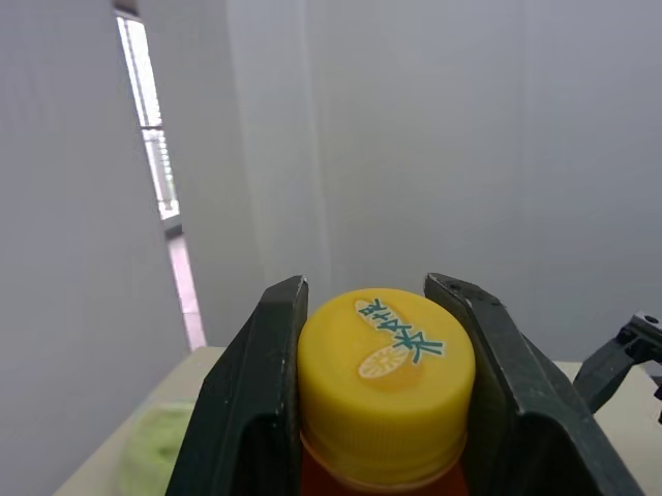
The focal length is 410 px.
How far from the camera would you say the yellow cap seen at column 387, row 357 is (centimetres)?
About 6.8 cm.
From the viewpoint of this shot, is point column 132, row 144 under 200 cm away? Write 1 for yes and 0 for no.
1
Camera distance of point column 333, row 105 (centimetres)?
About 84.8 cm.
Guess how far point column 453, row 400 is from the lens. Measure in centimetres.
About 6.2 cm.
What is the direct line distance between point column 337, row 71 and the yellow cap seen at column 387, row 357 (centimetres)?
About 84.7 cm.
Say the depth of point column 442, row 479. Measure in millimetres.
About 68 mm.
